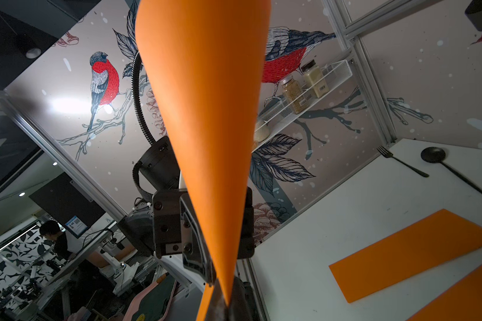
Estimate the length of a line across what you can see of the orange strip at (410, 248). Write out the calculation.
True size ≈ 9.9 cm
Edges: (402, 229), (420, 271)
Apparent size = √((420 − 402)² + (271 − 229)²) = 46 px
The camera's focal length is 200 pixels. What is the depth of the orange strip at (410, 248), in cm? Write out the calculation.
Depth = focal length × true size ÷ apparent size = 200 × 9.9 ÷ 46 = 43.0 cm
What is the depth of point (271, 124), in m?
0.675
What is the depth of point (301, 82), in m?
0.706
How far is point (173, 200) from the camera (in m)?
0.183
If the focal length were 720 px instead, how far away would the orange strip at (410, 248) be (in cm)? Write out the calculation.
Depth = focal length × true size ÷ apparent size = 720 × 9.9 ÷ 46 = 155.0 cm
